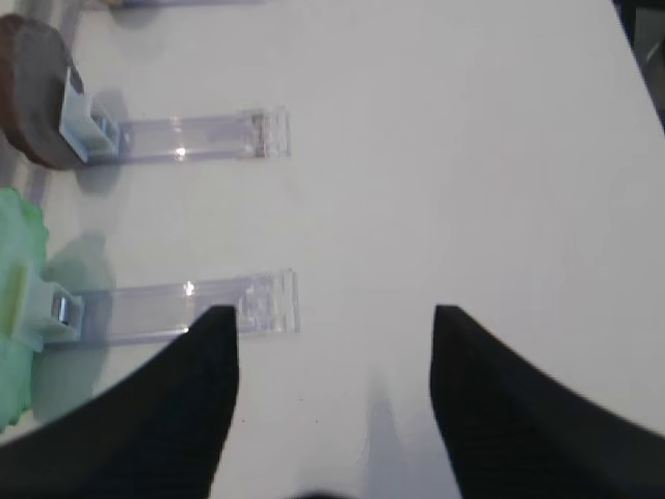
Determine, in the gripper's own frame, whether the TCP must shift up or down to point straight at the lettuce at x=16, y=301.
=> Down.
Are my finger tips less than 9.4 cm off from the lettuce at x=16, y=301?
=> No.
